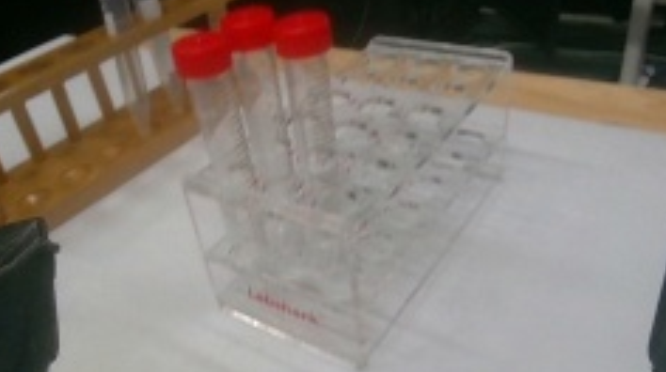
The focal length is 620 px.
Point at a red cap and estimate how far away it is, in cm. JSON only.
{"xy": [306, 26], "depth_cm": 21.5}
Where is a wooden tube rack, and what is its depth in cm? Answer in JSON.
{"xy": [71, 170], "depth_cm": 39.0}
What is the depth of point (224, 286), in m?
0.278
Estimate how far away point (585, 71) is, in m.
1.772
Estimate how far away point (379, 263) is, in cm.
25.3
